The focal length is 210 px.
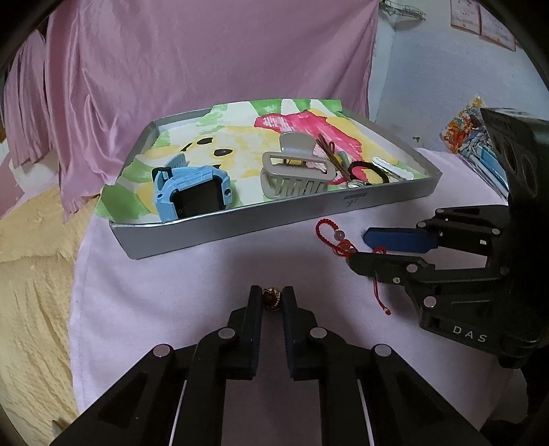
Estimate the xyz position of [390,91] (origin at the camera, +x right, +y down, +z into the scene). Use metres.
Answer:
(0.777, -0.966, 0.963)

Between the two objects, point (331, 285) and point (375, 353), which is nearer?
point (375, 353)

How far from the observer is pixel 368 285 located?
0.136 m

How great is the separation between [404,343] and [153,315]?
0.542 ft

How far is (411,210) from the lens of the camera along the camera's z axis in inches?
7.68

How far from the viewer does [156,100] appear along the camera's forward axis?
602mm

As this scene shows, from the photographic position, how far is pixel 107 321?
0.340ft

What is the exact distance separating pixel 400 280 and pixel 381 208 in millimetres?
103

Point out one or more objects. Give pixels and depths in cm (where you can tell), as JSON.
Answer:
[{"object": "small gold ring", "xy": [272, 298]}, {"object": "worktop", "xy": [192, 295], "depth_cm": 12.5}]

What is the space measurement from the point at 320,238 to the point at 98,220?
0.214 metres

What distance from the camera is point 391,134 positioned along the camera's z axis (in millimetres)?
263

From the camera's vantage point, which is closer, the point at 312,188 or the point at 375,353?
the point at 375,353

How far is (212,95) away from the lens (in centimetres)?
70.8

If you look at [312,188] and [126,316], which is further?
[312,188]

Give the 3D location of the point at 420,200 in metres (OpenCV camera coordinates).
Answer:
(0.184, -0.048, 0.211)

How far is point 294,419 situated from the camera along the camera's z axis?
81mm

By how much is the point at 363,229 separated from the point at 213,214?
0.123 metres

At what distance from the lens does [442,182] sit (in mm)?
255
